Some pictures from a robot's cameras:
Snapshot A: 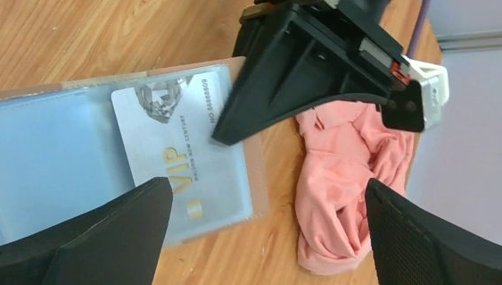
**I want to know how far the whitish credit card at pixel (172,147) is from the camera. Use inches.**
The whitish credit card at pixel (172,147) sits about 8.2 inches away.

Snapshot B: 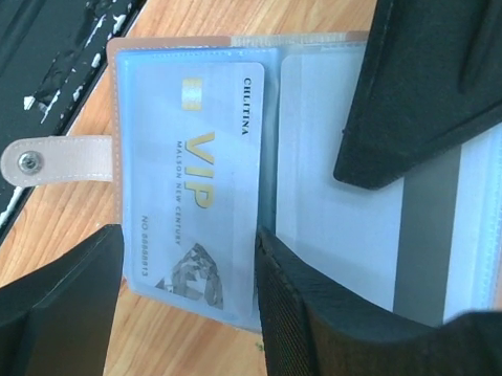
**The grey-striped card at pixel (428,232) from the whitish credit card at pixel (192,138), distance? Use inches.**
Around 3.1 inches, point to point.

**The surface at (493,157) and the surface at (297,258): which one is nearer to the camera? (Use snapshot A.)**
The surface at (297,258) is closer to the camera.

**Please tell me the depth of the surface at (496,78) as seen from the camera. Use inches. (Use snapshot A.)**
About 30.6 inches.

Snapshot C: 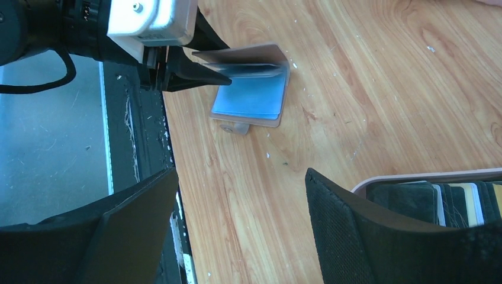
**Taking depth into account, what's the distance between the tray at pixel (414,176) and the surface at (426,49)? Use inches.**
Straight line: 6.2 inches.

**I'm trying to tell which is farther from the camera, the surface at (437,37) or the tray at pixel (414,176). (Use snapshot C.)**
The surface at (437,37), by depth.

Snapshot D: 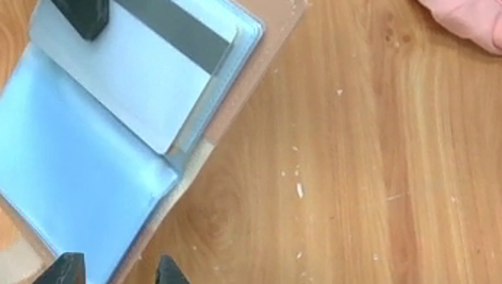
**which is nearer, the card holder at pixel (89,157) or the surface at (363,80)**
the card holder at pixel (89,157)

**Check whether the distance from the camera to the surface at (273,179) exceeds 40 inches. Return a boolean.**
False

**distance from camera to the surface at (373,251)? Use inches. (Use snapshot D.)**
Its depth is about 13.8 inches.

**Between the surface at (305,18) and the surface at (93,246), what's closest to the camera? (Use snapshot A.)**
The surface at (93,246) is nearer.

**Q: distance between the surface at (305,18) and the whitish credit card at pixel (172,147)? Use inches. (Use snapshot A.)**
About 4.0 inches apart.

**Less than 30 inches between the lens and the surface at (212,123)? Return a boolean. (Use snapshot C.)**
True

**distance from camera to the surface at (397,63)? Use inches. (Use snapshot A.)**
Roughly 9.4 inches from the viewpoint.

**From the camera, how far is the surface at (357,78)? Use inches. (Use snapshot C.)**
Its depth is about 11.9 inches.

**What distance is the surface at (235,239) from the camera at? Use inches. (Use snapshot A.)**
I'd estimate 16.9 inches.

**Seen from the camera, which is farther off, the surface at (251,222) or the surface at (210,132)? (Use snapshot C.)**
The surface at (210,132) is further away.

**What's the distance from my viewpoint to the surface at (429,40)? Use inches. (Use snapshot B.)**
Approximately 4.3 inches.

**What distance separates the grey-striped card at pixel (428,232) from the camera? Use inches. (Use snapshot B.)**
Looks like 4.9 inches.

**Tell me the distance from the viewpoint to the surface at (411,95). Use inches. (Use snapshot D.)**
15.7 inches.

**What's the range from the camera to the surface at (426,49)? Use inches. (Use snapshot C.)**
11.1 inches.

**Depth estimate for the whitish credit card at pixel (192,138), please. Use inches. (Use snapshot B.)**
The whitish credit card at pixel (192,138) sits about 6.1 inches away.

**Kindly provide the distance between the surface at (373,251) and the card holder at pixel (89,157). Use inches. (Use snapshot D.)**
Roughly 6.9 inches in a straight line.

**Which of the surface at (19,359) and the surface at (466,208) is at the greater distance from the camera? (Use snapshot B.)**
The surface at (466,208) is farther.

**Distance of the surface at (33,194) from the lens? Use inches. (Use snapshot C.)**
It's roughly 19.0 inches from the lens.

